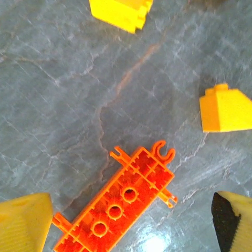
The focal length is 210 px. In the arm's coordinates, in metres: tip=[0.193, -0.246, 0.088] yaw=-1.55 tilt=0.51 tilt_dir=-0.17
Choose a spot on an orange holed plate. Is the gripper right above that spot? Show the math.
Orange holed plate: pixel (124, 204)
Spot straight below the gripper: (121, 177)
Offset right in the picture: about 0.001 m
Offset up in the picture: about -0.021 m
Picture right, in the arm's axes = (cos(yaw), sin(yaw)) = (cos(-1.55), sin(-1.55)) = (0.021, -1.000)
Picture up, in the arm's axes = (-sin(yaw), cos(yaw)) = (1.000, 0.021)
Move = offset right * picture right + offset up * picture up = 0.001 * (0.021, -1.000) + (-0.021) * (1.000, 0.021) = (-0.021, -0.001) m
Target = tip + move = (0.193, -0.246) + (-0.021, -0.001) = (0.172, -0.247) m
Distance to move = sqrt((-0.021)^2 + (-0.001)^2) = 0.021 m
Lined up (within 0.02 m)? 0.021 >= 0.02, so no
